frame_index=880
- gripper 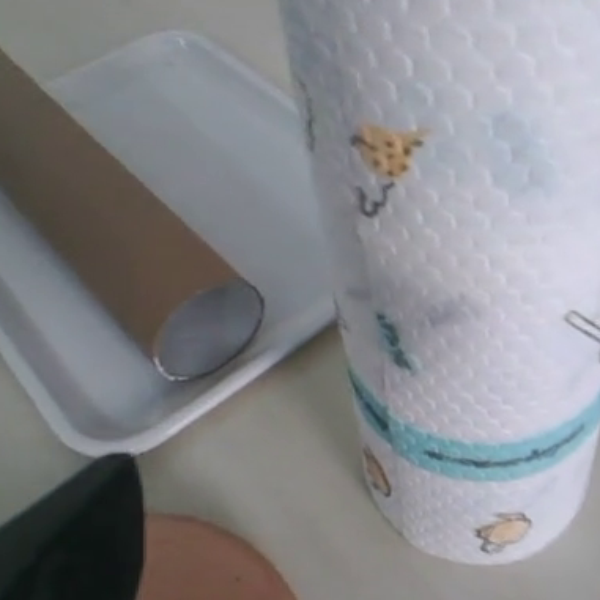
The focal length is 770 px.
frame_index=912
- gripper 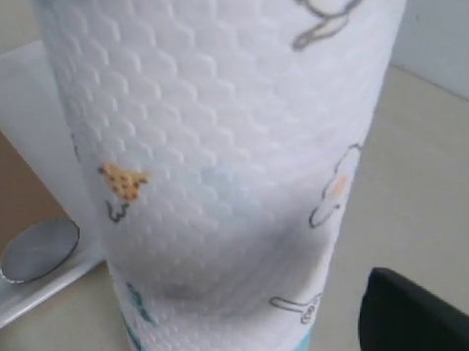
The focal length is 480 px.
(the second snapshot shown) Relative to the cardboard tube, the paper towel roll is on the right in the image.
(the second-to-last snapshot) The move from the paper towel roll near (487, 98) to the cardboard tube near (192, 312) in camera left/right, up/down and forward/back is 4 inches left, 2 inches down and 7 inches forward.
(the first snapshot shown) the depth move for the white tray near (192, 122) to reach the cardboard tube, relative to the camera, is closer
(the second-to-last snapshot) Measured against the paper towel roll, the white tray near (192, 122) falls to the left in the image.
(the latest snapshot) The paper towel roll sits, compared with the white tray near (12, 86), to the right in the photo.
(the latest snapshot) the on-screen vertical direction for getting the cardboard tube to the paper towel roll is up
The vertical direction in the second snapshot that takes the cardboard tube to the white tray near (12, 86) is up.
